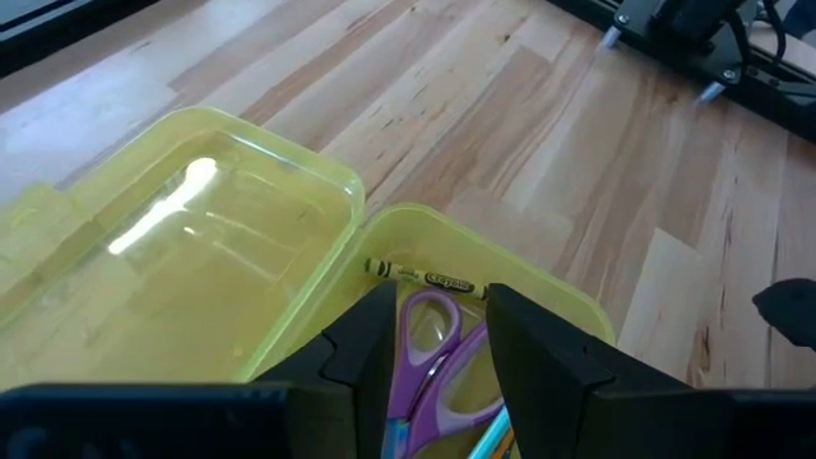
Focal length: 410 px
### Is the purple scissors less than 7 cm from the gripper's fingertips?
No.

